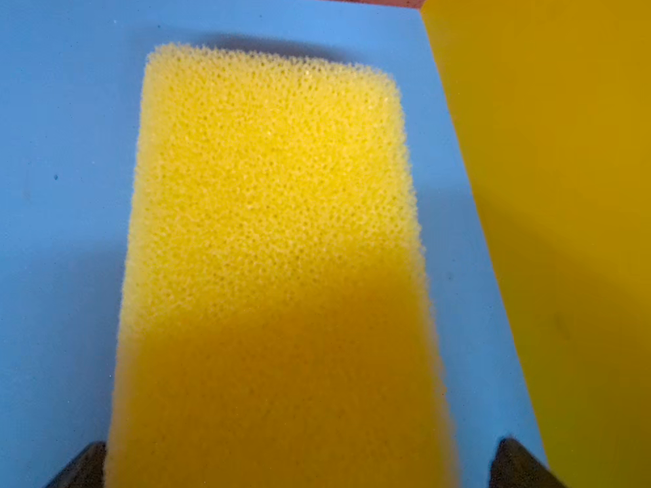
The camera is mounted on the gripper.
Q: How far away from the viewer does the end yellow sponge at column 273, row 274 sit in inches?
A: 3.7in.
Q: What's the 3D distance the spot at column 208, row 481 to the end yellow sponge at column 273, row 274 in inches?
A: 1.5in.
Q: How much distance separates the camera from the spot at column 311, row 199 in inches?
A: 4.1in.
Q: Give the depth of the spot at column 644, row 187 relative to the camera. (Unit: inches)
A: 4.0in.
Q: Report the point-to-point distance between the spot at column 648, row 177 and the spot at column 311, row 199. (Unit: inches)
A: 2.9in.
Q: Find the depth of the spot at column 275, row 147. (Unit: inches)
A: 4.2in.
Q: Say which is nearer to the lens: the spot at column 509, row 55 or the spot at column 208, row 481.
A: The spot at column 208, row 481.
